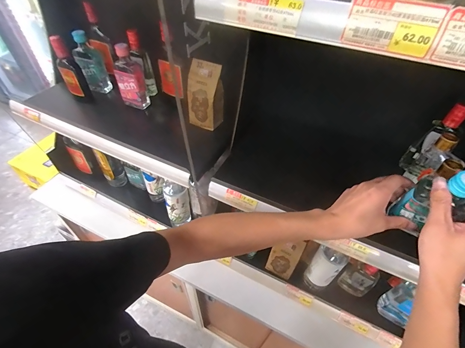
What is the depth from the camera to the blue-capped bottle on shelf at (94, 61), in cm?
66.1
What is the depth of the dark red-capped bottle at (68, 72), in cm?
62.5
